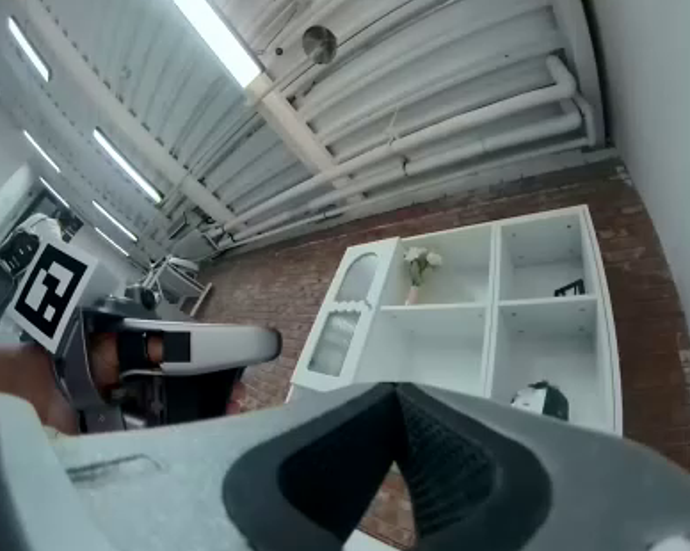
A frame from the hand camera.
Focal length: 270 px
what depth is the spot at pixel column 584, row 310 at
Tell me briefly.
Approximately 31.3 cm.
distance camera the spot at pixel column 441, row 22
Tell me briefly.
Its depth is about 46.2 cm.
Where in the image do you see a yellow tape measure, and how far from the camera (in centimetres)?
I don't see the yellow tape measure anywhere in the frame.
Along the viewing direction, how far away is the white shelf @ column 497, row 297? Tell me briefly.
40.2 cm or so.
